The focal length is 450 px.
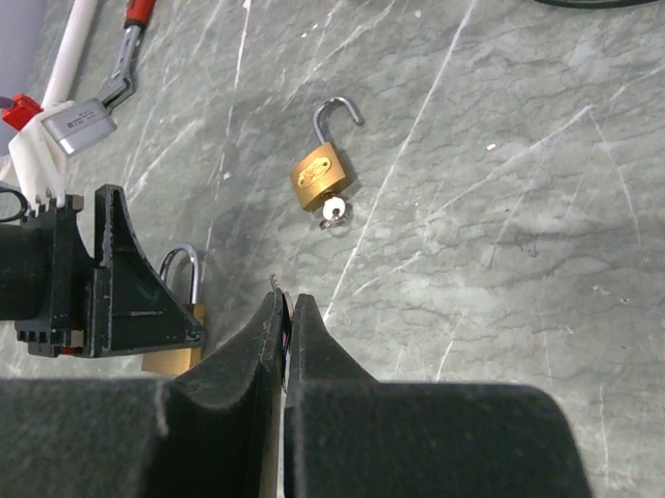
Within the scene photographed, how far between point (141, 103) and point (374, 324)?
357 millimetres

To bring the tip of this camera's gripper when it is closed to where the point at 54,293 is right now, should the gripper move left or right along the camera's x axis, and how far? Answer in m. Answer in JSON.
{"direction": "left", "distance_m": 0.140}

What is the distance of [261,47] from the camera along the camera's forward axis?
364 mm

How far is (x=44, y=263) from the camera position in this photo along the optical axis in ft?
0.80

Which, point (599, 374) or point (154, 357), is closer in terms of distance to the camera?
point (599, 374)

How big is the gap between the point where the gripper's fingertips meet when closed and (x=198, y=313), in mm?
198

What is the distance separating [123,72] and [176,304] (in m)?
0.31

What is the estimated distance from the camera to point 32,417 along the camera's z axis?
3.0cm

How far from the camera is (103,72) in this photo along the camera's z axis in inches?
20.62

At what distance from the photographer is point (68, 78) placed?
1.807 feet

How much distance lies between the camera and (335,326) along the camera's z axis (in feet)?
0.88

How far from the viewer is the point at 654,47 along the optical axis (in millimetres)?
207

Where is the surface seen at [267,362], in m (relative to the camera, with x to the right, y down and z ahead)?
(-0.013, 0.022, 0.087)

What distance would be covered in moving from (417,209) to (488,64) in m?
0.09

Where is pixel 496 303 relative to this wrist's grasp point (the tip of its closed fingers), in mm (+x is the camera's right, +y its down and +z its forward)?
(92, 8, 72)

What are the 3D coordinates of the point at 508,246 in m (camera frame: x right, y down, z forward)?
(0.085, -0.001, 0.224)

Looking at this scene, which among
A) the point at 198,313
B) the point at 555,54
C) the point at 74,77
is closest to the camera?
the point at 555,54

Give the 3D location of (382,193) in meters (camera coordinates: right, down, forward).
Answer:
(0.030, -0.033, 0.270)

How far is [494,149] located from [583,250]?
0.07 metres

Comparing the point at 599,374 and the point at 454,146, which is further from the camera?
the point at 454,146

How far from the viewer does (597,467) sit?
18.6 cm

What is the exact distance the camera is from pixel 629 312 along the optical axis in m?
0.19

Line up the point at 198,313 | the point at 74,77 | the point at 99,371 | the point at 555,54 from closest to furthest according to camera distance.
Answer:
the point at 555,54, the point at 198,313, the point at 99,371, the point at 74,77

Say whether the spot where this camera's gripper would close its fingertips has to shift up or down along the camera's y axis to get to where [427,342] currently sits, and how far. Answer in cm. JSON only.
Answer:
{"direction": "down", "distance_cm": 3.1}

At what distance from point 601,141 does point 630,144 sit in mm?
11

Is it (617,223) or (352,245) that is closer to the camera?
(617,223)

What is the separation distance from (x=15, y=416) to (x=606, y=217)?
22.6 cm
